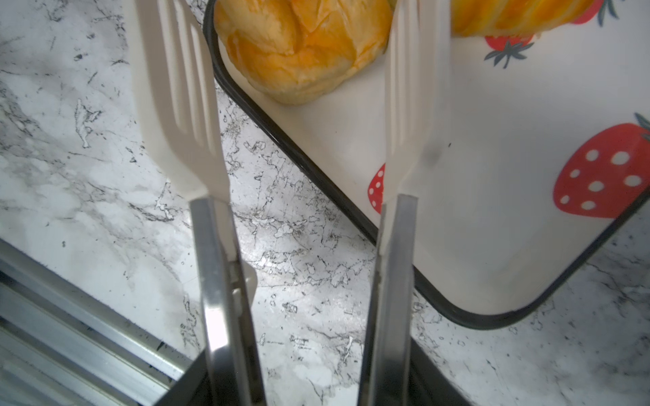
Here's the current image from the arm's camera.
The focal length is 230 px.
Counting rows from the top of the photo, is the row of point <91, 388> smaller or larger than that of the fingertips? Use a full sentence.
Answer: The row number is larger for point <91, 388>.
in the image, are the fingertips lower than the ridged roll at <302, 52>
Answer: Yes.
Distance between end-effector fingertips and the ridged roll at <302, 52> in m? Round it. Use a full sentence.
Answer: From the fingertips, the distance to the ridged roll at <302, 52> comes to 0.12 m.
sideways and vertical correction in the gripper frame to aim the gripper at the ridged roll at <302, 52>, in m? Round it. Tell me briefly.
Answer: Move the gripper 0.01 m left and 0.10 m up.
